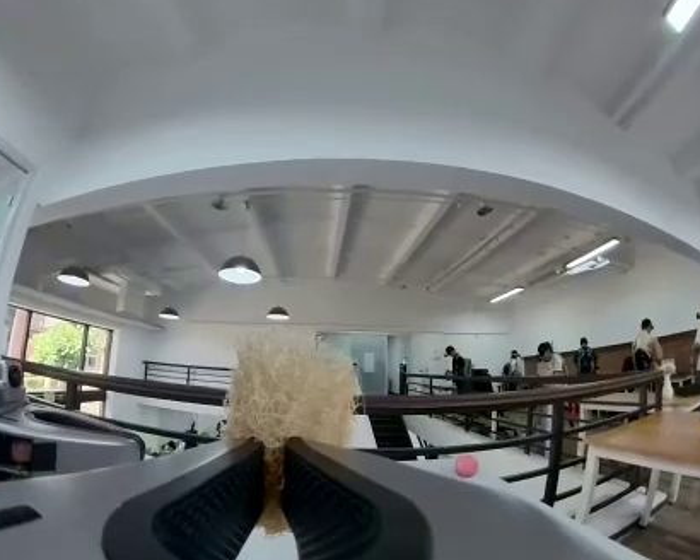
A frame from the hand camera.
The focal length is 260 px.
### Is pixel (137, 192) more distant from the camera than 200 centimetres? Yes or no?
no

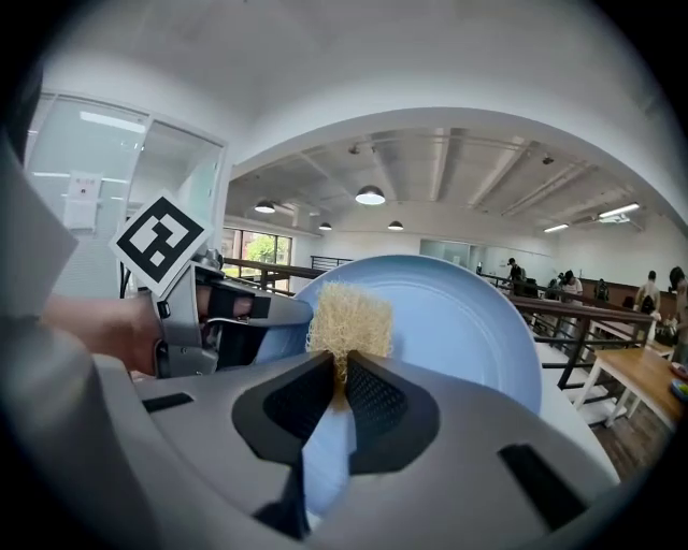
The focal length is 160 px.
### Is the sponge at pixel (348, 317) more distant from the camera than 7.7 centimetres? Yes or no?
yes

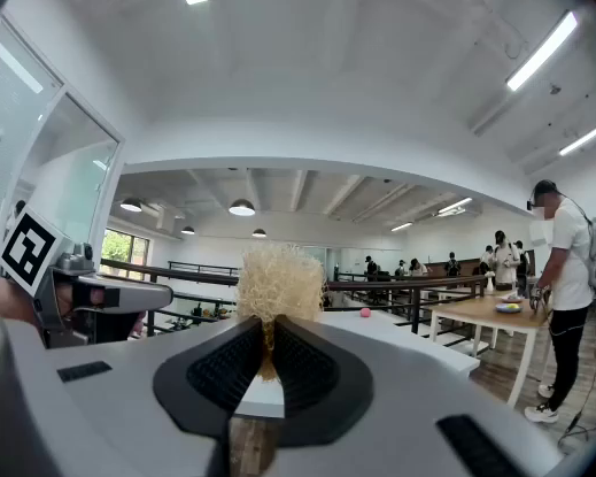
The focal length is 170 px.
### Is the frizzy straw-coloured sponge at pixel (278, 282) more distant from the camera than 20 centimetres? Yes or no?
no

